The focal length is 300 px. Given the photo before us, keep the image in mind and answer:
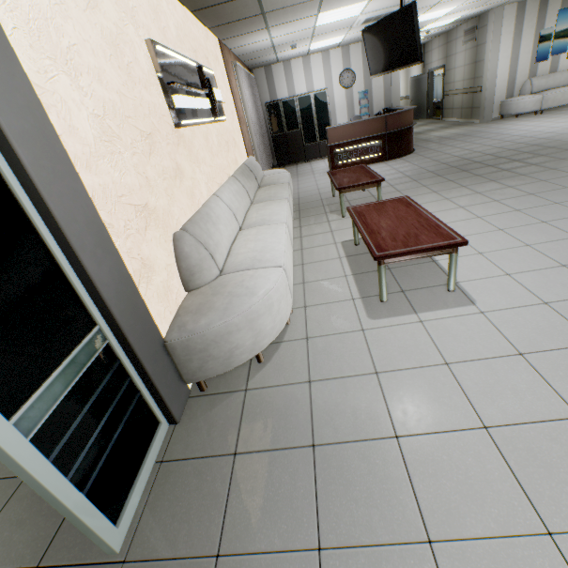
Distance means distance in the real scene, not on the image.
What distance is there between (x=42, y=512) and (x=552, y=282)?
13.8 ft

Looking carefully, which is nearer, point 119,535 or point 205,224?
point 119,535

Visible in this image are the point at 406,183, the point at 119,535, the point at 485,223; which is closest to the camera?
the point at 119,535

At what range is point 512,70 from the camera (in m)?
10.1

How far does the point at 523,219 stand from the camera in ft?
12.5

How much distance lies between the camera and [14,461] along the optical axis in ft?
3.88

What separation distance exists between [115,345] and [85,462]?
1.95 feet

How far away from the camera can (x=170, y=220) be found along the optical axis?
8.71 ft

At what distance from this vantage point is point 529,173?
5254 millimetres

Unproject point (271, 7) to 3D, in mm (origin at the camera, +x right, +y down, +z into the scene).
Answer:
(-199, -4475, 4789)

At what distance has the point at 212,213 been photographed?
3.21m

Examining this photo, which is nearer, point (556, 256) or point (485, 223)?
point (556, 256)

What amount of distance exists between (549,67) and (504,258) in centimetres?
1196

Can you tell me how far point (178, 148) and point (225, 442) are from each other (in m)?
2.77

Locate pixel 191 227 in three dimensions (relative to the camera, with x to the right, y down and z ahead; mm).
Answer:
(-827, -502, 2672)

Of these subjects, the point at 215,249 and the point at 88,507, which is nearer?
the point at 88,507

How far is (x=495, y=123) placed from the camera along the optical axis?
10.3m

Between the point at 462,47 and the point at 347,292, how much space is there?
13771 millimetres

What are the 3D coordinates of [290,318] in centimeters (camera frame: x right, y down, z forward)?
(7, 35, 303)

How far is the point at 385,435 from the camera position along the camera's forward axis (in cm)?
182

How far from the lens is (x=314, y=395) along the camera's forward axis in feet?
7.12

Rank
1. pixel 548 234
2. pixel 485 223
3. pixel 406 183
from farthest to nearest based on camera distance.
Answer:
pixel 406 183
pixel 485 223
pixel 548 234

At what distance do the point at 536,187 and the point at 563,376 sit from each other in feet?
13.4
